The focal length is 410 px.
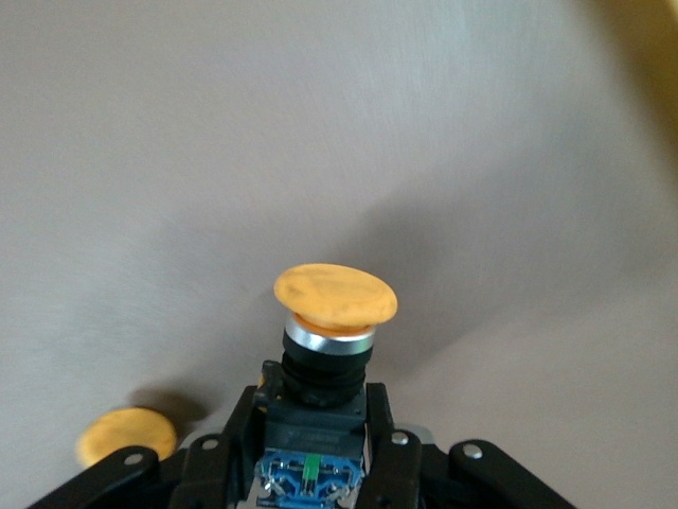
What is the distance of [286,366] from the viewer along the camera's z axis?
0.137 m

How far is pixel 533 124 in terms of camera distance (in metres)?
0.172

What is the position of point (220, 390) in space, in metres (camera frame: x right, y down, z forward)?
(-0.060, 0.067, 0.202)

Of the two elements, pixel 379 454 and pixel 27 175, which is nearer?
pixel 379 454

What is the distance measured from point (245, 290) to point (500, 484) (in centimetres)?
13.2

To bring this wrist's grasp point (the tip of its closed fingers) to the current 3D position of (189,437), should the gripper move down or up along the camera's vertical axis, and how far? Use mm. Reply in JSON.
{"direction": "down", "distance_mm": 32}

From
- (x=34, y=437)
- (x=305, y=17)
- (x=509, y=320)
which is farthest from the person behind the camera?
(x=34, y=437)

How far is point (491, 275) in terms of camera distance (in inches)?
7.33

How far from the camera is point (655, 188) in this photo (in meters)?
0.176

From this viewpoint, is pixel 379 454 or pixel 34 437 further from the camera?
pixel 34 437

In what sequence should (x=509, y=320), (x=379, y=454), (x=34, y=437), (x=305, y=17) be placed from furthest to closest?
(x=34, y=437) → (x=509, y=320) → (x=305, y=17) → (x=379, y=454)

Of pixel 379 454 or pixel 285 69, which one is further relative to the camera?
pixel 285 69

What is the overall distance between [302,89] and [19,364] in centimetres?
19.2

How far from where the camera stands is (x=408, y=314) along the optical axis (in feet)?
0.627

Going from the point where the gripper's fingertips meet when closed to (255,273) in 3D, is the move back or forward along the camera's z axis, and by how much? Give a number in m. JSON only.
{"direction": "forward", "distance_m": 0.025}

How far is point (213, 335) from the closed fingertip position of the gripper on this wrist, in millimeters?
64

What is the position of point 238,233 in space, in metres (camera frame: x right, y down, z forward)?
(-0.046, -0.010, 0.186)

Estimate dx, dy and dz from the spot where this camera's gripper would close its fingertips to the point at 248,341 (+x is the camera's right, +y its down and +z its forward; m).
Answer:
(-0.034, -0.019, 0.032)

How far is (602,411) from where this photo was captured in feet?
0.652

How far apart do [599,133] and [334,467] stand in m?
0.169

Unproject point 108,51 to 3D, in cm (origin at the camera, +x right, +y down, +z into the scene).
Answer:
(-9.8, -8.6, 17.1)

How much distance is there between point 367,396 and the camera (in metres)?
0.147

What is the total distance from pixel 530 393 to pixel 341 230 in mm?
121

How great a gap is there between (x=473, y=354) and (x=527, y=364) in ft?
0.087

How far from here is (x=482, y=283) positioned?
18.7cm

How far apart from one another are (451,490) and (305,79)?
0.156 m

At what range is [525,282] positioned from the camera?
0.186m
